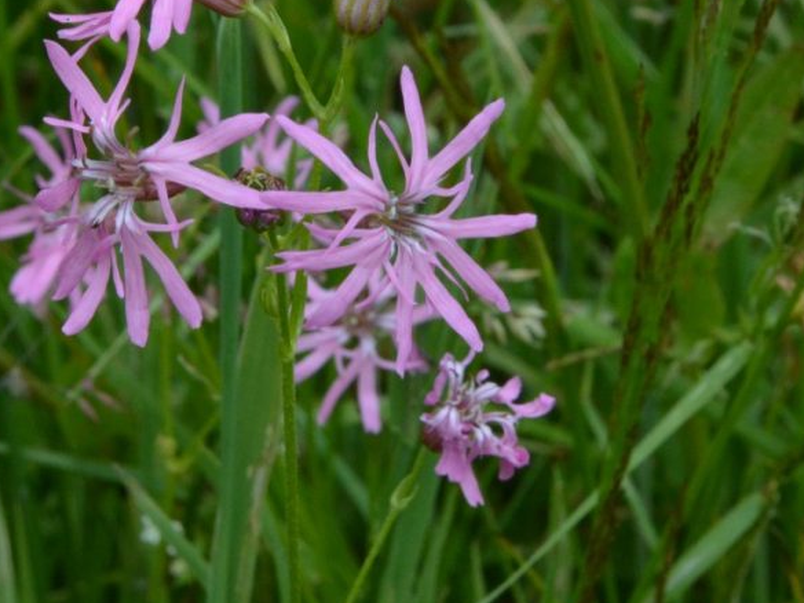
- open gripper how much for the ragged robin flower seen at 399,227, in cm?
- 3.1 centimeters
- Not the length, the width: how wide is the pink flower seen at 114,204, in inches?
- 1.6 inches
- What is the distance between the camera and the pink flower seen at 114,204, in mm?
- 329 millimeters
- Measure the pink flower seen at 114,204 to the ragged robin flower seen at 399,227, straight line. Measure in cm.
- 3.7 centimeters
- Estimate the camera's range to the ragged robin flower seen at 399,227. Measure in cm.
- 32.0 centimeters
